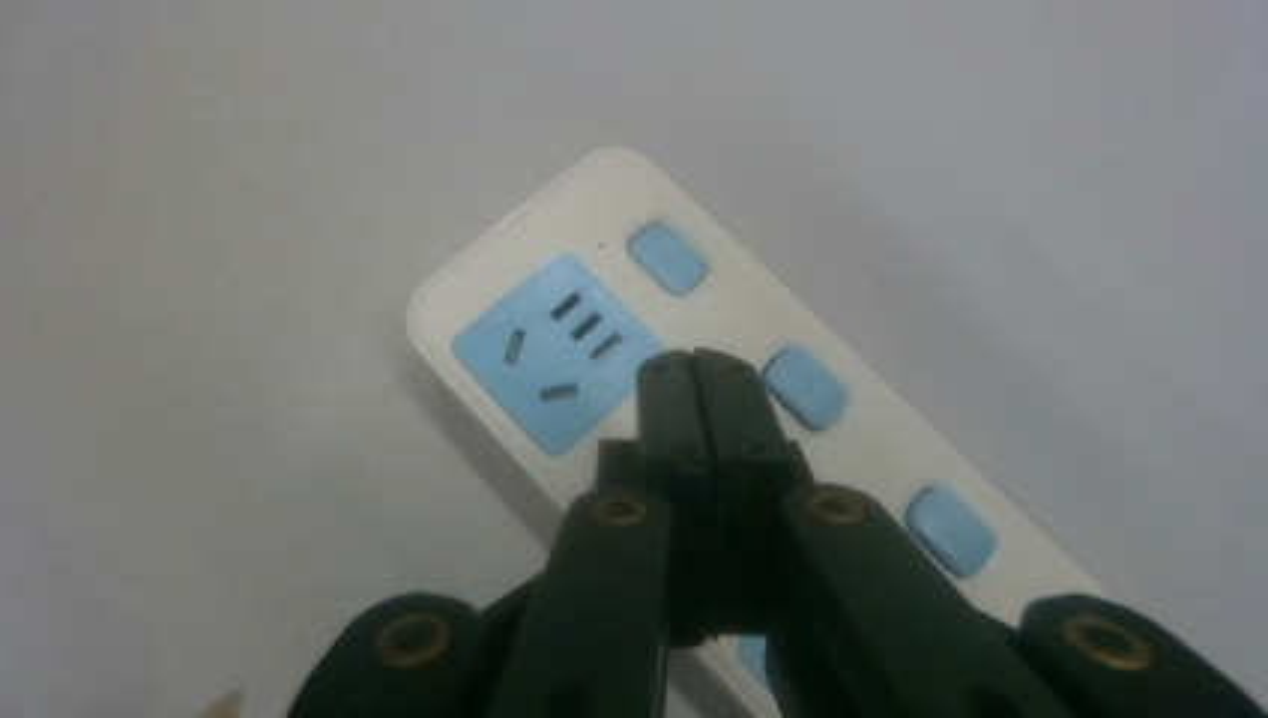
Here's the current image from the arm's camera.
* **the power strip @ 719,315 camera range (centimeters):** 14.6
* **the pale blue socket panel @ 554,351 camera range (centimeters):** 14.0
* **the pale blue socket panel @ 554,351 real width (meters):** 0.034
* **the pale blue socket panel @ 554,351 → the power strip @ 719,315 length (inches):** 1.5
